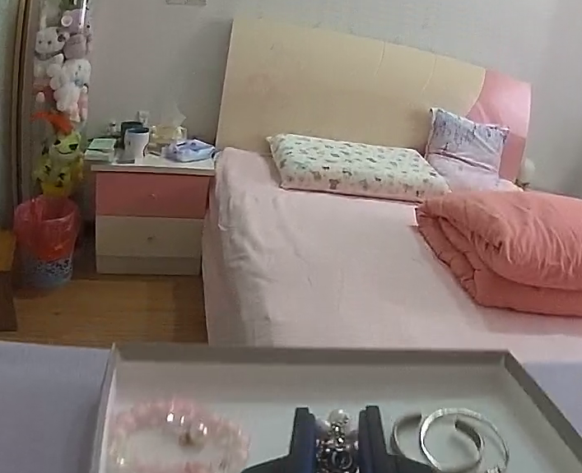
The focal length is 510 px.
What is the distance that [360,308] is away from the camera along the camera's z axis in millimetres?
1118

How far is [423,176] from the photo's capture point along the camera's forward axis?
1.906 meters

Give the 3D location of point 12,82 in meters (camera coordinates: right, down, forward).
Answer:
(-1.137, -0.654, 1.779)

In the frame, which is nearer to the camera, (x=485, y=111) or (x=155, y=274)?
(x=155, y=274)

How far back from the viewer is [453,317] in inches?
45.27

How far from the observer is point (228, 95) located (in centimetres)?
202.4

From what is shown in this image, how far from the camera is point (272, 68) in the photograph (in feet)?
6.632

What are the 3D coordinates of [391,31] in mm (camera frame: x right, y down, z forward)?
(428, -929, 2112)

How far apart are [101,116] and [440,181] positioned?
141.4cm

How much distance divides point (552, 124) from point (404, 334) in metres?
1.994

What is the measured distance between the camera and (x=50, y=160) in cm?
183.1

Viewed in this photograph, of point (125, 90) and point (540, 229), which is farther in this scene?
point (125, 90)

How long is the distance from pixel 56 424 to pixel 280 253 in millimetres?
1025

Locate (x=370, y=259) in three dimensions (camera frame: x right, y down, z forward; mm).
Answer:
(214, 61, 1363)

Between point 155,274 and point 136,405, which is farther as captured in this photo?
point 155,274

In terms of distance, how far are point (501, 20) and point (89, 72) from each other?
1.878 meters

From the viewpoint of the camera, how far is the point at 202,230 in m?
1.925

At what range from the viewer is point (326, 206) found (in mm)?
1693

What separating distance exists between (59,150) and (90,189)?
20.6cm

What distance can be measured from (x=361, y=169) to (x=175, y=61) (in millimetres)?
899

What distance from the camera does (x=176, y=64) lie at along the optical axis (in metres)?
1.998

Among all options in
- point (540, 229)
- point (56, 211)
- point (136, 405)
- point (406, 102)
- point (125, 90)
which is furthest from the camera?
point (406, 102)

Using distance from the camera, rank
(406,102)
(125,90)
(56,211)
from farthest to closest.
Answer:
(406,102) > (125,90) > (56,211)
